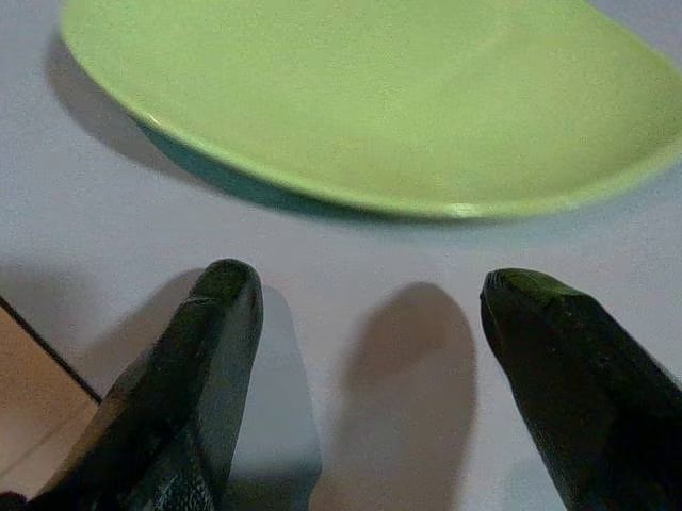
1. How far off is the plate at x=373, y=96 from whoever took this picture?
155 mm
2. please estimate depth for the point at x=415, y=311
113 mm
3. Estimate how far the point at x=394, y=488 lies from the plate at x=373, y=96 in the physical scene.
125 mm
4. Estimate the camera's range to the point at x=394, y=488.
90 mm
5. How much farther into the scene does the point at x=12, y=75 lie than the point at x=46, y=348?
45 mm
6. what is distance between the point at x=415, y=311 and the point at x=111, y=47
124 mm
